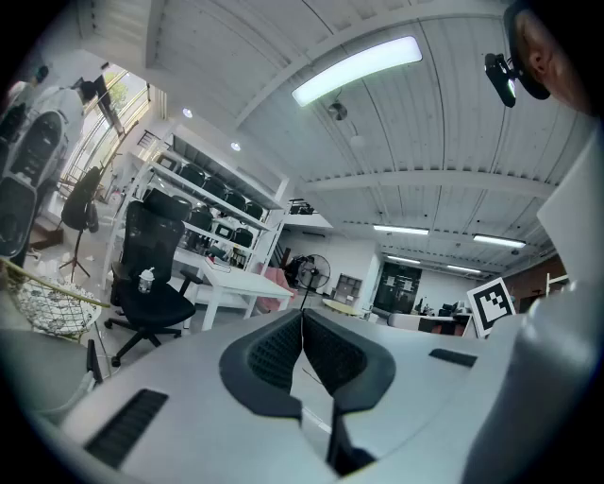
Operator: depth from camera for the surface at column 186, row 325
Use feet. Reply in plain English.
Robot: Seen from the camera, the surface at column 186, row 325 lies at a depth of 3.9 feet.
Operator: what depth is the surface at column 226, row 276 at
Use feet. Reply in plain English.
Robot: In this image, the depth of the surface at column 226, row 276 is roughly 3.8 feet.
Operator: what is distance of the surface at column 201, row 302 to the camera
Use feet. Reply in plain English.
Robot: The distance from the camera to the surface at column 201, row 302 is 5.4 feet.
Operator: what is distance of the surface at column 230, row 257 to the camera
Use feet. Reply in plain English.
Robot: The surface at column 230, row 257 lies at roughly 16.9 feet from the camera.
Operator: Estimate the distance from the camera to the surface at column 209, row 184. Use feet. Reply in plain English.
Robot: From where the picture was taken, the surface at column 209, row 184 is about 5.3 feet away.
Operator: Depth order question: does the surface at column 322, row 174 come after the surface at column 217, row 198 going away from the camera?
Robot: Yes
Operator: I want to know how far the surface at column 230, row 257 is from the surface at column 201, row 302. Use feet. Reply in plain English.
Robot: From the surface at column 230, row 257 to the surface at column 201, row 302 it is 12.4 feet.
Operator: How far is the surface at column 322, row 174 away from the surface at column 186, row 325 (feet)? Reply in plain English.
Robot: The distance separating the surface at column 322, row 174 and the surface at column 186, row 325 is roughly 11.3 feet.
